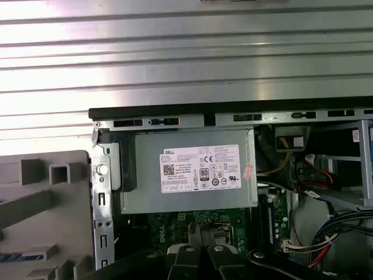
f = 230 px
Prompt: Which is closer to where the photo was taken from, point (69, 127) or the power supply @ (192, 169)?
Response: The nearer one is the power supply @ (192, 169).

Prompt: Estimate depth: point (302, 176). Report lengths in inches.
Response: Looks like 14.5 inches.

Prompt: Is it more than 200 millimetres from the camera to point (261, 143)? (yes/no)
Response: Yes

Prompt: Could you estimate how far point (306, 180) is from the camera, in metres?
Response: Close to 0.345 metres.

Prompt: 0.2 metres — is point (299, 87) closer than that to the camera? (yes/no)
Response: No

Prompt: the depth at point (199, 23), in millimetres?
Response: I'd estimate 386 millimetres.

